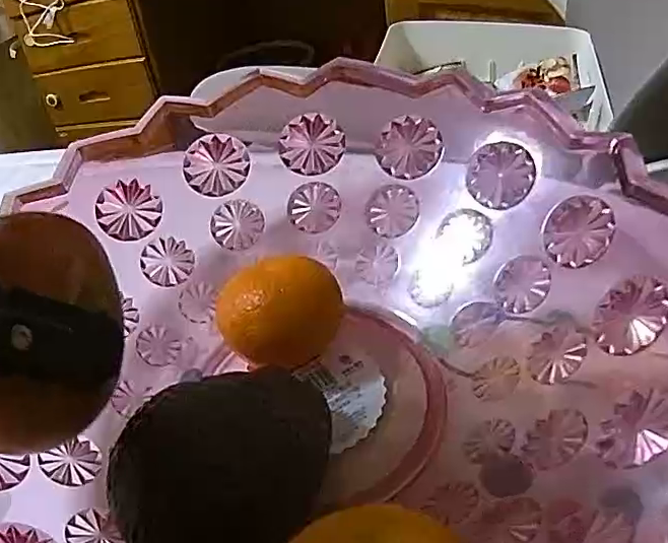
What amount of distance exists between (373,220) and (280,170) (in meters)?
0.047

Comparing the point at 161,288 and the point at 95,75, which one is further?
the point at 95,75

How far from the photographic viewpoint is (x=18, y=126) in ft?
4.516

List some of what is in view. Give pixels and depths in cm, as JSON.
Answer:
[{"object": "avocado", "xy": [218, 471], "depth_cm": 14.2}, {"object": "apple", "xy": [39, 259], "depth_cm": 14.9}]

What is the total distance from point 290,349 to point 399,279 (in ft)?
0.207

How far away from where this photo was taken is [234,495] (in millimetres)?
140

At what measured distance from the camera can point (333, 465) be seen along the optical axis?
0.664ft

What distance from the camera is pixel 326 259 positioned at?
0.267m

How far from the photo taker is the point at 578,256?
0.701ft

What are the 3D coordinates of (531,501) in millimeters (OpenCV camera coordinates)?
(58, 65, 164)

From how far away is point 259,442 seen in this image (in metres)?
0.148

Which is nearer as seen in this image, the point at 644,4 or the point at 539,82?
the point at 644,4

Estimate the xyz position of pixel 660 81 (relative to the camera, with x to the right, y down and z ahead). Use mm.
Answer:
(205, -136, 354)

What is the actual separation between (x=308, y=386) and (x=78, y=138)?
140.8 centimetres

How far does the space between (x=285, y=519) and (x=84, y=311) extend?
2.77 inches

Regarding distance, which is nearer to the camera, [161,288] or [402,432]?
[402,432]

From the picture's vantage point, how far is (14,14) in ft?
3.805

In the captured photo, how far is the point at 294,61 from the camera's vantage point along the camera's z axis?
1433 mm
